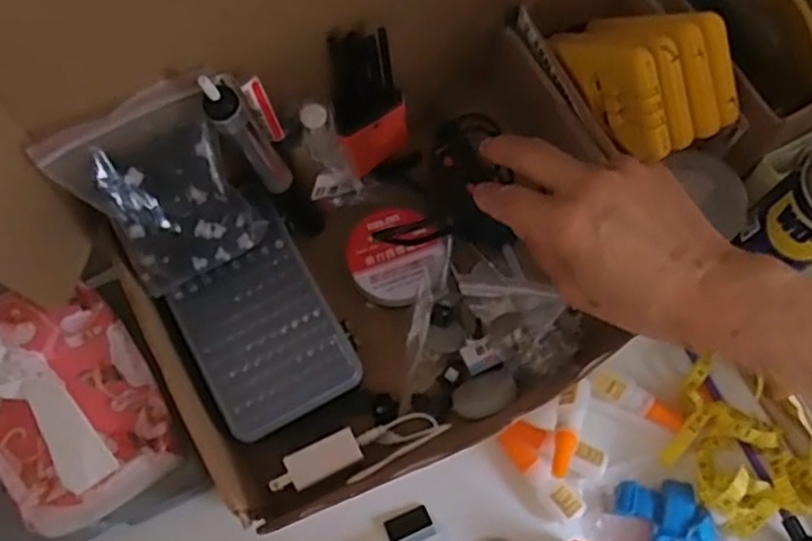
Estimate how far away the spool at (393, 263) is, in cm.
51.1
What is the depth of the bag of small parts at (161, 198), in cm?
41.7
